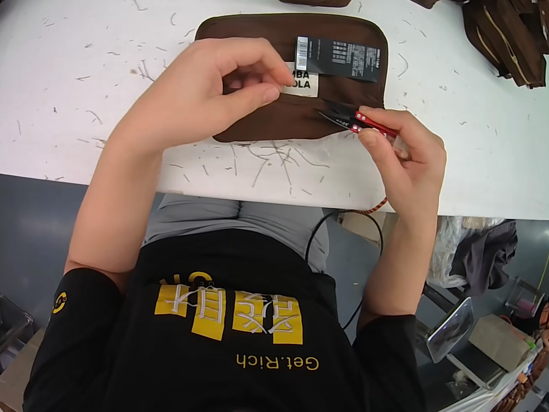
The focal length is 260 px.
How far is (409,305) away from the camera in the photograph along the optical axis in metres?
0.319

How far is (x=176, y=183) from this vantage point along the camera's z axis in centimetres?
28.1

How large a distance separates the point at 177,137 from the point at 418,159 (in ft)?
0.639

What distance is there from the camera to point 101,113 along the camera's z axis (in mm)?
248

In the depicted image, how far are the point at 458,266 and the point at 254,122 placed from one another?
67.4 centimetres

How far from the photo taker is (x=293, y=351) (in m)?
0.232

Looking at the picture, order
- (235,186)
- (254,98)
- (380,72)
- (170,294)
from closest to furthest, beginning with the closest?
(254,98)
(380,72)
(170,294)
(235,186)

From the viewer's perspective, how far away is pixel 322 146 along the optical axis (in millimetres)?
284

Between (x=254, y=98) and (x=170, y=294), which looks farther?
(x=170, y=294)

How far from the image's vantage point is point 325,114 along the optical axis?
0.214m

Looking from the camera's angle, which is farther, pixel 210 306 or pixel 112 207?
pixel 210 306

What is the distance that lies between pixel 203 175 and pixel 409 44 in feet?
1.226

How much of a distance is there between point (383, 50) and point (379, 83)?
3.4cm

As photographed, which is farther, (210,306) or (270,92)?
(210,306)

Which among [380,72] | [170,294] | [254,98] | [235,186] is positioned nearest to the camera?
[254,98]

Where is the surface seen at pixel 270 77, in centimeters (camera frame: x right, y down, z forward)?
(-0.1, -10.7, 19.8)

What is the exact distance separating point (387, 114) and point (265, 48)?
0.381 feet

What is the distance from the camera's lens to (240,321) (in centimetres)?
24.7

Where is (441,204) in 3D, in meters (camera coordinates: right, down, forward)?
(0.269, 0.002, 0.353)

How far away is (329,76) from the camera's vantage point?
0.733 ft

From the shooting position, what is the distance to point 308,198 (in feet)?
1.029

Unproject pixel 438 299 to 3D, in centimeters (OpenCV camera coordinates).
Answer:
(96.1, 55.1, 121.8)

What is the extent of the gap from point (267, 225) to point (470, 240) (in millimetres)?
601
